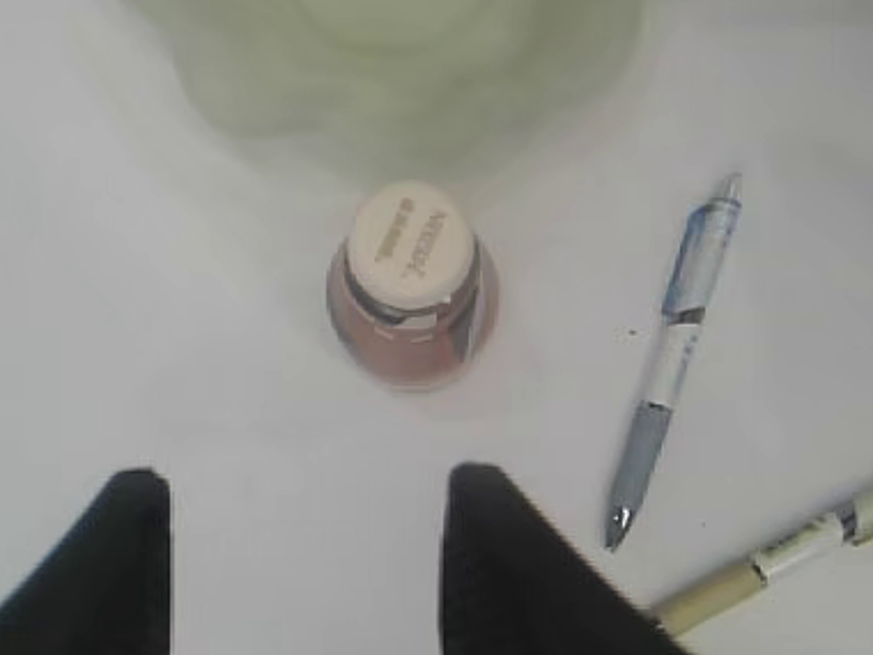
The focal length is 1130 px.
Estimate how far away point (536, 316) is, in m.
0.436
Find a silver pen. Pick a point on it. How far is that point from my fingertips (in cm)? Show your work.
Where the fingertips would meet: pixel (304, 550), depth: about 12.0 cm
Silver pen: pixel (713, 221), depth: about 42.6 cm
Forward = object depth - fingertip depth = 42.6 - 12.0 = 30.6 cm
Right of the fingertips: about 15.9 cm
Down from the fingertips: about -4.3 cm
Distance = sqrt(forward^2 + right^2 + down^2) = sqrt(30.6^2 + 15.9^2 + (-4.3)^2) = 34.8 cm
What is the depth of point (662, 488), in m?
0.419
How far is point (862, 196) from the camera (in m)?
0.429
